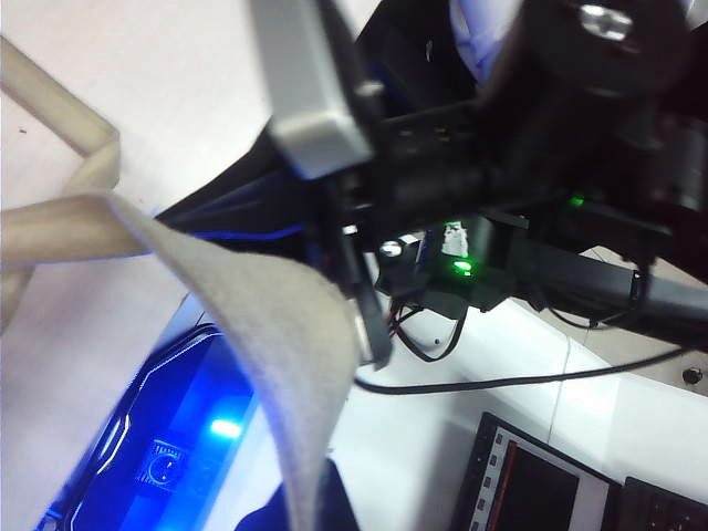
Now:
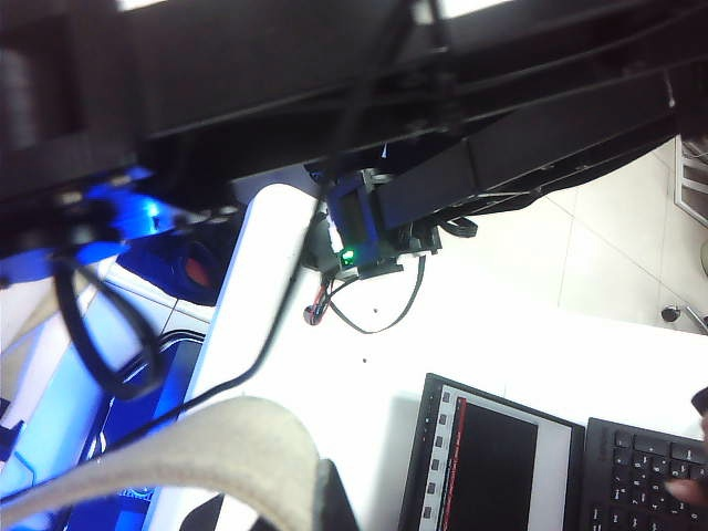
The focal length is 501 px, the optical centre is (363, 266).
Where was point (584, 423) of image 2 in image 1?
[622, 481]
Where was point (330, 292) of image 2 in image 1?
[398, 318]
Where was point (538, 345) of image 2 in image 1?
[583, 396]
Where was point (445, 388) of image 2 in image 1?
[499, 430]
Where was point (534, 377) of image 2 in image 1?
[576, 428]
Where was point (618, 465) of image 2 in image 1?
[653, 527]
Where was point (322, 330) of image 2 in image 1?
hidden
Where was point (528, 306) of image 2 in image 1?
[578, 356]
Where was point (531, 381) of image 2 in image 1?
[573, 431]
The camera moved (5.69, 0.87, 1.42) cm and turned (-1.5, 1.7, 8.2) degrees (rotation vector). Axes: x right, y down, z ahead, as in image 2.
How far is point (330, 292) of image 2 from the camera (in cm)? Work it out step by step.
In image 1: (398, 318)
Lens distortion: small
With the camera's turn undone = (398, 318) rotated by (1.5, -1.7, -8.2) degrees = (389, 300)
Disparity in x = 389 − 330 = 59 px
Pixels from centre = 389 − 363 = 26 px
Depth = (focal length × move right − pixels from centre × move ahead) ÷ disparity = (501 × 5.69 − 26 × 1.42) ÷ 59 = (2850.69 − 36.92) ÷ 59 = 2813.77 ÷ 59 = 47.7 cm
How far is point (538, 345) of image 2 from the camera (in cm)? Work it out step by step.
In image 1: (583, 396)
Lens distortion: small
With the camera's turn undone = (583, 396) rotated by (1.5, -1.7, -8.2) degrees = (579, 350)
Disparity in x = 579 − 538 = 41 px
Pixels from centre = 579 − 363 = 216 px
Depth = (focal length × move right − pixels from centre × move ahead) ÷ disparity = (501 × 5.69 − 216 × 1.42) ÷ 41 = (2850.69 − 306.72) ÷ 41 = 2543.97 ÷ 41 = 62.0 cm
